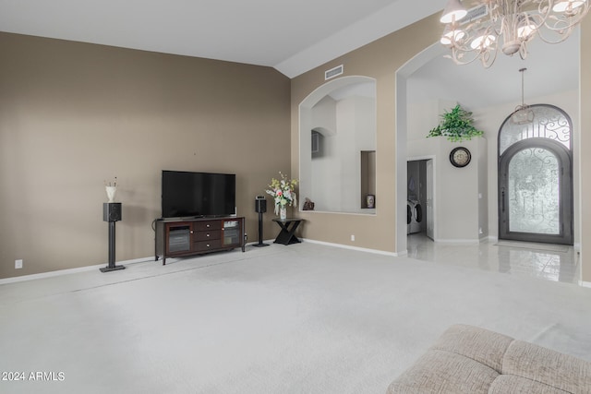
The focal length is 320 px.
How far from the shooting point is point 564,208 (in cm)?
653

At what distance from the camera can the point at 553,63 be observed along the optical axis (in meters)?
5.37

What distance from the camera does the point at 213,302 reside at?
3.24 metres

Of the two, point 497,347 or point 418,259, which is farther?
point 418,259

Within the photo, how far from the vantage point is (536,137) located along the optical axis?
685 cm

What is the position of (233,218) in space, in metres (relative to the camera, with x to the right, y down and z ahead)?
(-1.13, 0.38, 5.75)

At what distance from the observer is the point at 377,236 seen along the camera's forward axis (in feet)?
18.3

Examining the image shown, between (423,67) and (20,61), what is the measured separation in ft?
20.7

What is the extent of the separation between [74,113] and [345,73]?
14.8ft

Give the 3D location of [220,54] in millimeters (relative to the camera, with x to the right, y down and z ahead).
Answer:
(-1374, -2597, 5812)

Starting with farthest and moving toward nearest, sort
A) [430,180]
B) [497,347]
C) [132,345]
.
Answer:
[430,180] > [132,345] > [497,347]

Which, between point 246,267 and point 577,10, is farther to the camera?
point 246,267

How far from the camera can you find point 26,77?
170 inches

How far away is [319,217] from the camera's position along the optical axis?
262 inches

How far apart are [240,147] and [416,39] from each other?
3.60m

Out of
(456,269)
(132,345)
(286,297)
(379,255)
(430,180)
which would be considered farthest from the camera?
(430,180)

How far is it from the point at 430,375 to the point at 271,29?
16.8 ft

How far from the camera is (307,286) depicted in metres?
3.71

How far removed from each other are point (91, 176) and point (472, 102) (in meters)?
7.76

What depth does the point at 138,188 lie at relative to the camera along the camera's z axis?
5156mm

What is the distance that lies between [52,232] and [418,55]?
5.97 metres

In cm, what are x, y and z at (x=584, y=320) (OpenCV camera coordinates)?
(245, 105, 269)
